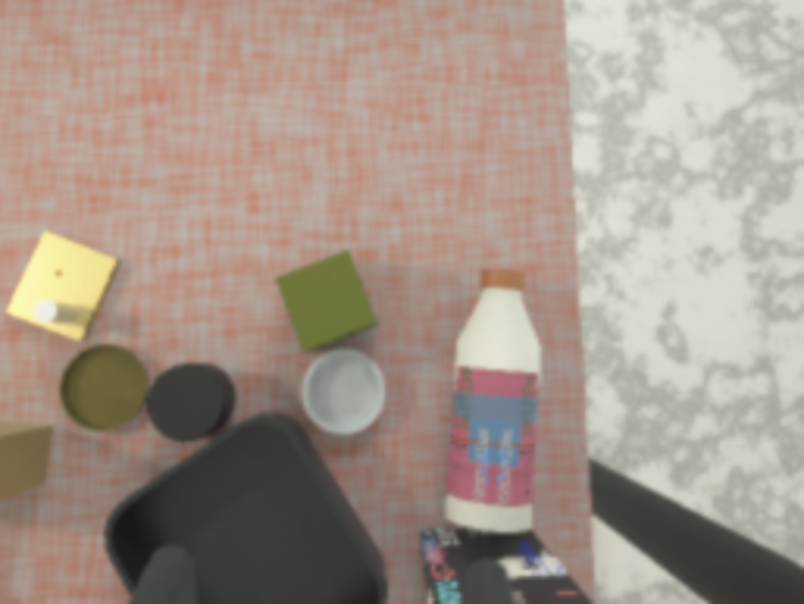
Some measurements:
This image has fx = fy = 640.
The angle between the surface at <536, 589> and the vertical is 0 deg.
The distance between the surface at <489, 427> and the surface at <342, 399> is 0.11 metres.
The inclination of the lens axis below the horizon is 85 deg.
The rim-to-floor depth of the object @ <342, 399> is 0.01 metres.
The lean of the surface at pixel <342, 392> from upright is 90 deg.
